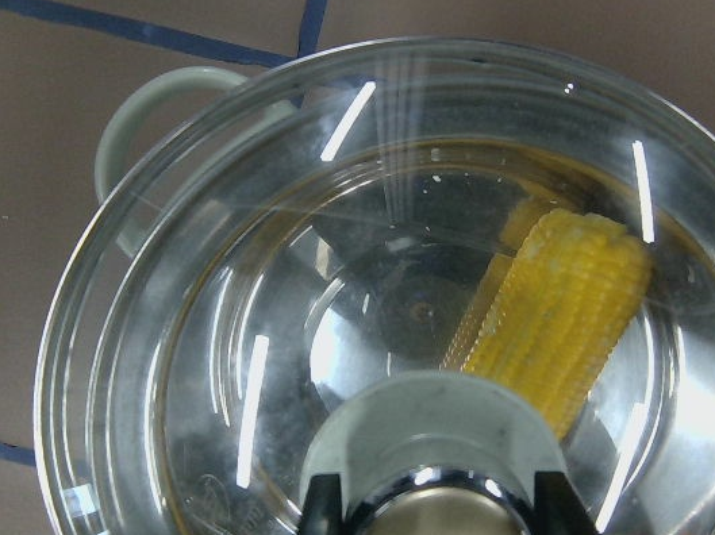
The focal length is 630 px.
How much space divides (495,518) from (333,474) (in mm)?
40

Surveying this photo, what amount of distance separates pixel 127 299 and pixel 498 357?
0.449 feet

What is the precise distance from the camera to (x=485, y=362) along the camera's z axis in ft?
0.81

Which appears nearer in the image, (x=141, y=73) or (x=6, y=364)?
(x=141, y=73)

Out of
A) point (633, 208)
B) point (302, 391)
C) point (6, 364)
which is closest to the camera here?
point (633, 208)

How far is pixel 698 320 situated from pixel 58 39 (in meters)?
0.32

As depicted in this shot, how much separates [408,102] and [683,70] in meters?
0.17

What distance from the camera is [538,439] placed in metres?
0.17

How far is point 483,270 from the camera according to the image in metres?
0.28

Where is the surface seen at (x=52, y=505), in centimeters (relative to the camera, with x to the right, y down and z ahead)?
(-9.6, 7.5, 20.0)

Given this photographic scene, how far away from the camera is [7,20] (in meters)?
0.32

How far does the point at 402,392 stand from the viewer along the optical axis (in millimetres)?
171

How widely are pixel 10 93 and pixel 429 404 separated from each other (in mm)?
280

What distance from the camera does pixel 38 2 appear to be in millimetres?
319

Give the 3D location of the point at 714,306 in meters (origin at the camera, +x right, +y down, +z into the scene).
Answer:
(0.129, 0.014, 0.220)

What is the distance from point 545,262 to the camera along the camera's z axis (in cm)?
23.0

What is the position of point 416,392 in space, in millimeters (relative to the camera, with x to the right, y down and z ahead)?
(16, 34, 171)

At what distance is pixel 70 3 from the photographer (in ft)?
1.04

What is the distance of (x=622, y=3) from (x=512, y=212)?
12.6 cm

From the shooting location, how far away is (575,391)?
24.0 cm

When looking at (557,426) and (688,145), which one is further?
(557,426)

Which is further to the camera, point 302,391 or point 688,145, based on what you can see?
point 302,391

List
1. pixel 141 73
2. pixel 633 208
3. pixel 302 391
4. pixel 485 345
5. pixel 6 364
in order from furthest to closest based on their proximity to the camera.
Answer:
pixel 6 364 → pixel 141 73 → pixel 302 391 → pixel 485 345 → pixel 633 208
